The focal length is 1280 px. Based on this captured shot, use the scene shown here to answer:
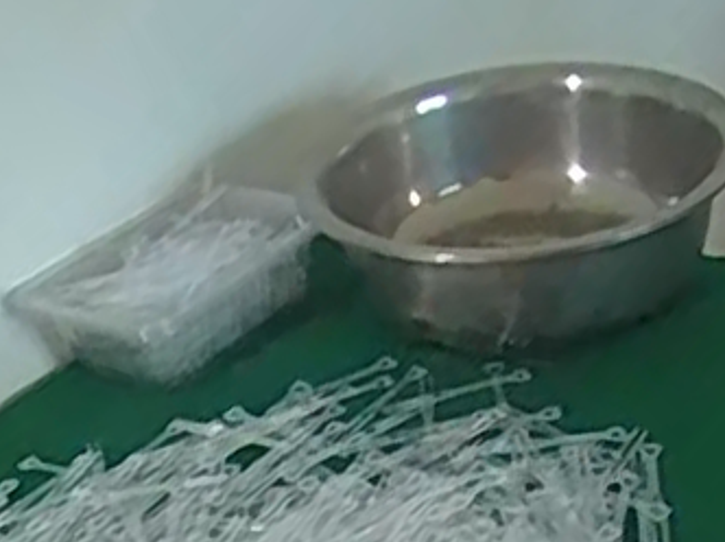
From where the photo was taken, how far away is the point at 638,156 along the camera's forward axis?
2.641 feet

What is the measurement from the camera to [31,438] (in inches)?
29.25

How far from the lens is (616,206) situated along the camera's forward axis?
0.818 m

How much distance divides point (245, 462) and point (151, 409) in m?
0.094

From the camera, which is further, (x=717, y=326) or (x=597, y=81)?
(x=597, y=81)

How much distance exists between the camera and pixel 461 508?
0.605m

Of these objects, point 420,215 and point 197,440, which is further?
point 420,215

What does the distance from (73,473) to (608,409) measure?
332mm

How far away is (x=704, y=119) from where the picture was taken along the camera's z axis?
30.59 inches

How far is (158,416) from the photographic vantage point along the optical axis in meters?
0.744

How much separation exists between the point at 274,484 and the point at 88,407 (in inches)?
6.10

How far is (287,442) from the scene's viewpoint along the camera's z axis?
0.693m

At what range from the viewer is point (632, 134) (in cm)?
80.7

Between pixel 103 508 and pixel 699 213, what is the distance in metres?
0.391

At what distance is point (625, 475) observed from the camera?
61.6 centimetres

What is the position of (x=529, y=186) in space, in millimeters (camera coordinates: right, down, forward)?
(110, -55, 844)

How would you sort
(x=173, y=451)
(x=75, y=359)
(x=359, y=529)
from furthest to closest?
(x=75, y=359) → (x=173, y=451) → (x=359, y=529)

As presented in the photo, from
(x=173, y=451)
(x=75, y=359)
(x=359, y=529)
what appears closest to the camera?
(x=359, y=529)

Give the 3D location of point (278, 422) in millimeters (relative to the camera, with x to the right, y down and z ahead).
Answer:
(-46, 83, 704)

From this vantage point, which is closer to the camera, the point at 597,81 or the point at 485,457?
the point at 485,457

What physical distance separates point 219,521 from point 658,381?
30.0 cm

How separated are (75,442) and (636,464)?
0.316m

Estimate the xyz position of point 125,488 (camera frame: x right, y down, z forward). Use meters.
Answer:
(-0.123, 0.113, 0.671)
